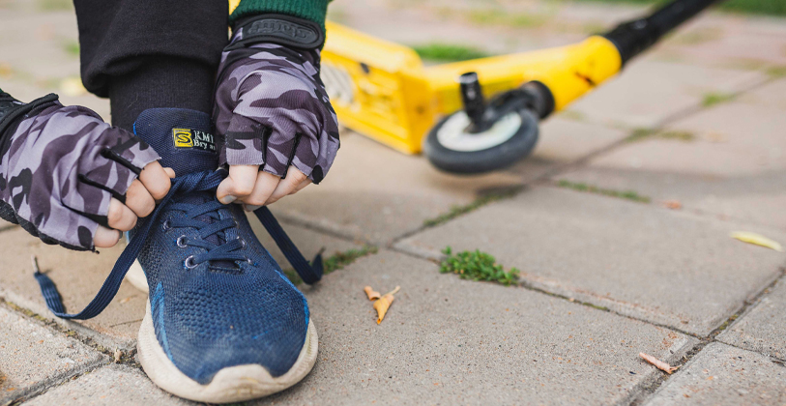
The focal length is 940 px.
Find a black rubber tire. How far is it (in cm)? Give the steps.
Position in the image: (486, 155)
Edges: (428, 159), (537, 138)
Size in the image = sqrt((537 - 428)^2 + (159 - 138)^2) = 111 px
Actual size ≈ 9.4 cm
Distance from the camera = focal length * actual size / size in the image = 940 * 9.4 / 111 = 79.6 cm
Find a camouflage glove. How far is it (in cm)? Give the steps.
Position in the image: (275, 98)
Edges: (261, 16), (284, 175)
Size in the image = sqrt((284 - 261)^2 + (175 - 16)^2) = 161 px
Actual size ≈ 9.7 cm
Distance from the camera = focal length * actual size / size in the image = 940 * 9.7 / 161 = 56.6 cm
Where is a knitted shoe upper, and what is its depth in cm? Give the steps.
Position in the image: (214, 268)
Edges: (158, 109), (245, 362)
Size in the image = sqrt((245 - 158)^2 + (362 - 109)^2) = 268 px
Actual size ≈ 15.6 cm
Distance from the camera = focal length * actual size / size in the image = 940 * 15.6 / 268 = 54.7 cm
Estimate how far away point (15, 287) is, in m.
0.629
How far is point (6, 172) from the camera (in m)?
0.518
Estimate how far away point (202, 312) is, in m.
0.520
